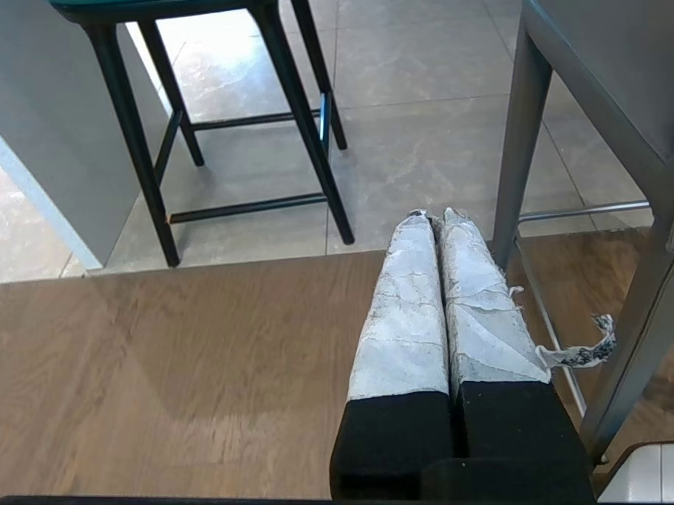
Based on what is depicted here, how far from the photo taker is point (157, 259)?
1.131 meters

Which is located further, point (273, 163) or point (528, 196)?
point (273, 163)

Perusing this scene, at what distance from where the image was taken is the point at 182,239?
1.167 metres

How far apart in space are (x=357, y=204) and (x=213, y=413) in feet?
1.873

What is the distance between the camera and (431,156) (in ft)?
4.119

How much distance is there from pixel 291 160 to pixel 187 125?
272 mm

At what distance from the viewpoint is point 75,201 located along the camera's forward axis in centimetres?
105.7

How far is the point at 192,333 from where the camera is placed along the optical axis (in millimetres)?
982

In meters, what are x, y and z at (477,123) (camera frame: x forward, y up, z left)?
(1.330, 0.369, -0.398)

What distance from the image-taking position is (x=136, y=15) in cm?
72.6

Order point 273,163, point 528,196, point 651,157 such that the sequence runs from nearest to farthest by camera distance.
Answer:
point 651,157 < point 528,196 < point 273,163

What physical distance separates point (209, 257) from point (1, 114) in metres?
0.447

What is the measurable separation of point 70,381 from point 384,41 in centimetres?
146.2

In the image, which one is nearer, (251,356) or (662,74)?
(662,74)

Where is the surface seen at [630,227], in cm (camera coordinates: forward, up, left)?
(99.1, 5.7, -64.9)

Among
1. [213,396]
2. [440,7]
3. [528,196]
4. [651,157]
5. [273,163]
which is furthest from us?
[440,7]

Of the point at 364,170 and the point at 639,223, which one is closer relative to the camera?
the point at 639,223

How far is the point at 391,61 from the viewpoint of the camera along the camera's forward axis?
5.389ft

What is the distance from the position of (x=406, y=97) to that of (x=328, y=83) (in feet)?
1.276

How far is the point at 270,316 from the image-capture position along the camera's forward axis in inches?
38.65

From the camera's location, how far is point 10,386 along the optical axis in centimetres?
96.6

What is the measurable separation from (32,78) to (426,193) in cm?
83.9

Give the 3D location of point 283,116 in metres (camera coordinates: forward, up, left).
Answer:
(1.229, 0.344, 0.133)
